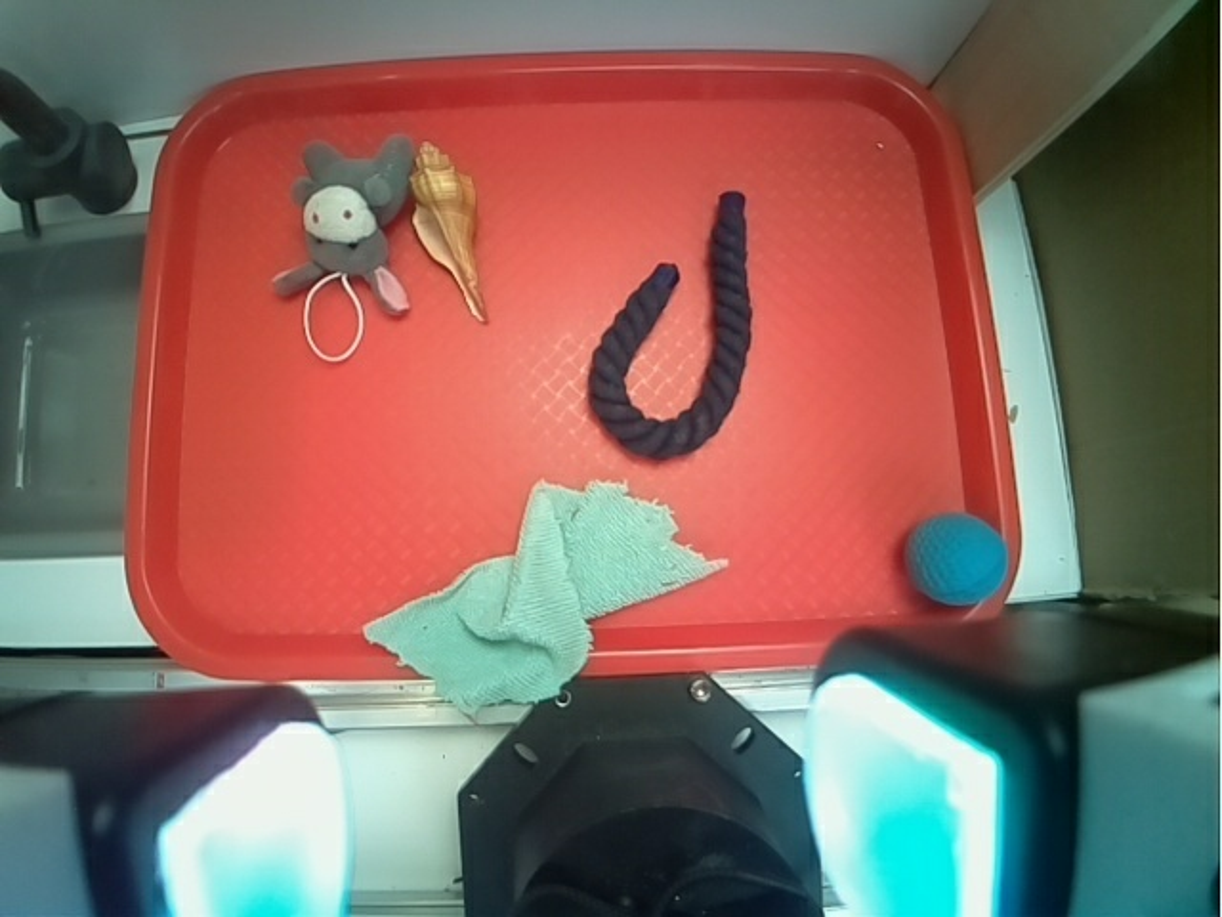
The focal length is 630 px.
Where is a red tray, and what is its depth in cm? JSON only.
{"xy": [249, 535], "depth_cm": 28.9}
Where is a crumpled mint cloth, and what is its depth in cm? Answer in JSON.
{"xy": [543, 593], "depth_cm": 26.9}
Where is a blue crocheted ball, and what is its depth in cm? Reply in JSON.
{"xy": [955, 558], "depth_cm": 26.7}
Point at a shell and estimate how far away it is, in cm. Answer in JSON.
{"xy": [449, 224], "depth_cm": 28.3}
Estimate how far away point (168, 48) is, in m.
0.285
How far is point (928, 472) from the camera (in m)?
0.295
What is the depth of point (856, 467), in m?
0.294
